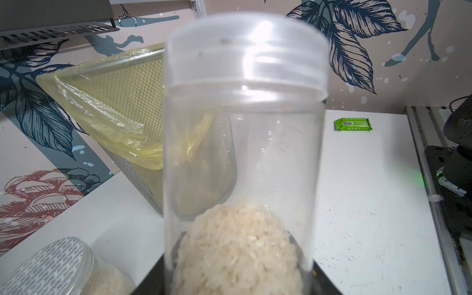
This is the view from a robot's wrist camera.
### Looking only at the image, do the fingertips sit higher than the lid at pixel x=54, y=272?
Yes.

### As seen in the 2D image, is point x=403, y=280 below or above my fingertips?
In the 2D image, point x=403, y=280 is below the fingertips.

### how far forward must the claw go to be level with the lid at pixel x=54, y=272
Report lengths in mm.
I'd say 36 mm.

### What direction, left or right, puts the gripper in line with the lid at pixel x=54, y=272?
Should be left.

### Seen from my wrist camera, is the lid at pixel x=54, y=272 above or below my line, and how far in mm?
The lid at pixel x=54, y=272 is 105 mm down.

